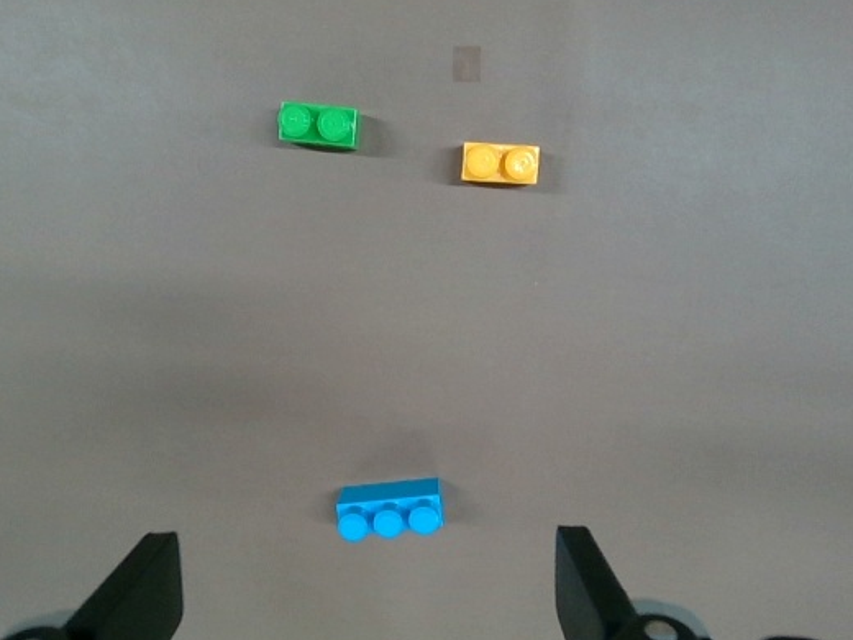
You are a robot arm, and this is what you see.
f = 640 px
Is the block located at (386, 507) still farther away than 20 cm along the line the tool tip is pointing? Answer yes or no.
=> Yes
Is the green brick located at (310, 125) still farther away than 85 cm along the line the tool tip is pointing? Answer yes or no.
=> No
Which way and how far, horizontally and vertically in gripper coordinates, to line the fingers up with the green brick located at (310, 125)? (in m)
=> 0.072 m left and 0.173 m up
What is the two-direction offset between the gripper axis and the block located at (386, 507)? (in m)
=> 0.013 m left and 0.158 m down
